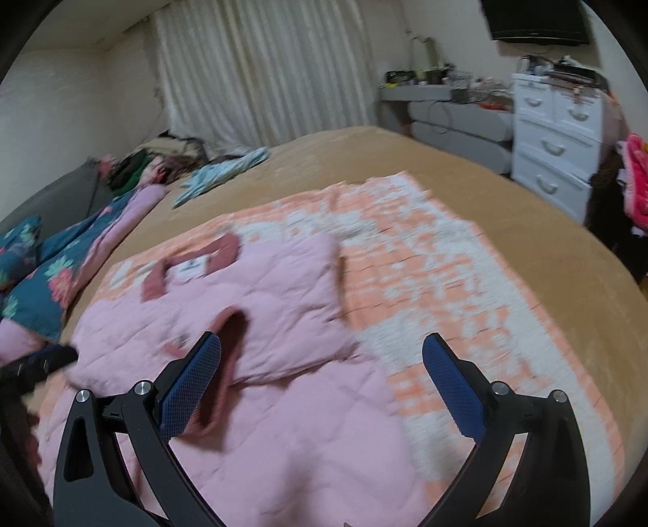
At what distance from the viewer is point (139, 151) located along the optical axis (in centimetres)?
161.1

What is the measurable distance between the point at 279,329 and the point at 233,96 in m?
2.65

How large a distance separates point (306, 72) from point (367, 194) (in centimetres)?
233.2

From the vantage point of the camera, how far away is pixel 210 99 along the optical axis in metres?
1.96

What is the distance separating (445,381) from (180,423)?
10.2 cm

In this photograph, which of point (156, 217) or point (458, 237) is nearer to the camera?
point (458, 237)

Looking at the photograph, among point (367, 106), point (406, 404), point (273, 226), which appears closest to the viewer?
point (406, 404)

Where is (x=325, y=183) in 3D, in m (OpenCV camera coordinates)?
(0.010, -0.229, 0.661)

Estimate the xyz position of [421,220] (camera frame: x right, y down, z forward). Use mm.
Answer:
(172, -79, 401)

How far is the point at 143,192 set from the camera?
1175 millimetres

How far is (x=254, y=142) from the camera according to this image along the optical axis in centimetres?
234.0

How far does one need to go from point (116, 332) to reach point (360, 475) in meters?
0.35

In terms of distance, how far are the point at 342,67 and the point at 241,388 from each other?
2809mm

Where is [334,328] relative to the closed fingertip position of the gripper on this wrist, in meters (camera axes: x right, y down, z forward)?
(0.011, 0.025, 0.108)

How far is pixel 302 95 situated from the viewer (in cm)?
212.6

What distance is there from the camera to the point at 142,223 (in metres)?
0.98

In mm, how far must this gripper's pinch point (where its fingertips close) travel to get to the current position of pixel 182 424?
84

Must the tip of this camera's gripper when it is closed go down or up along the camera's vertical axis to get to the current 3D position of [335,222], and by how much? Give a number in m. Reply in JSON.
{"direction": "up", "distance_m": 0.118}

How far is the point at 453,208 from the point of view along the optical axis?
0.41m

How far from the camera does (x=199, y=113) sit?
2023mm

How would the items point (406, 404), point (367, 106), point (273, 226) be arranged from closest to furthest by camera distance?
point (406, 404) → point (273, 226) → point (367, 106)

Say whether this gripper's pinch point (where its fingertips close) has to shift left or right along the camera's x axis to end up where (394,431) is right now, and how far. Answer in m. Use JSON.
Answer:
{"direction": "right", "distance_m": 0.053}

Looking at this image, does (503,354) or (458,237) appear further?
(458,237)

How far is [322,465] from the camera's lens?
0.14 metres

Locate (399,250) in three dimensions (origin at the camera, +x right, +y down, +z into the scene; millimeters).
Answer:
(115, -23, 355)

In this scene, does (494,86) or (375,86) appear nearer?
(494,86)

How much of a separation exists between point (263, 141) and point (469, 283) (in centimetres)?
261.5
